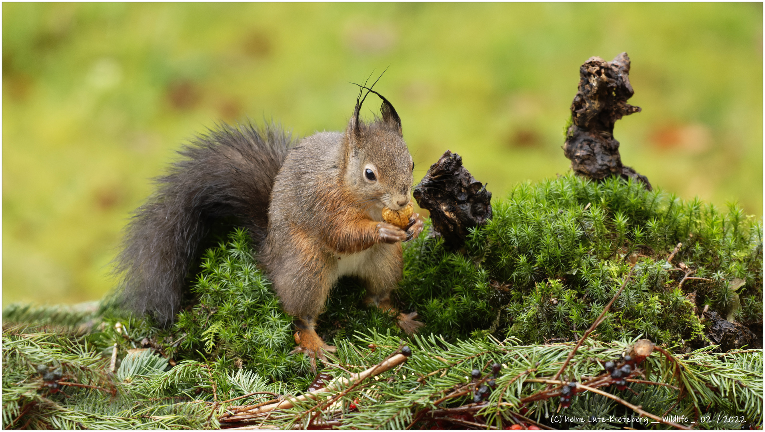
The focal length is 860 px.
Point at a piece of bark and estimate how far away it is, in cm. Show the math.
Location: (600, 120)
Opposite edges: (597, 180), (604, 60)
Apparent size = √((604 - 597)² + (180 - 60)²) = 120 px
Physical size ≈ 9.6 cm
Distance = focal length × physical size / apparent size = 860 × 9.6 / 120 = 68.8 cm
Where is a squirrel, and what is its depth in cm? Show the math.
Location: (280, 216)
Opposite edges: (124, 243), (408, 195)
Apparent size = √((408 - 124)² + (243 - 195)²) = 288 px
Physical size ≈ 22.1 cm
Distance = focal length × physical size / apparent size = 860 × 22.1 / 288 = 66.0 cm
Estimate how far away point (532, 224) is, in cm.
63.2
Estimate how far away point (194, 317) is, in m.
0.646
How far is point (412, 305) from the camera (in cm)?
67.6
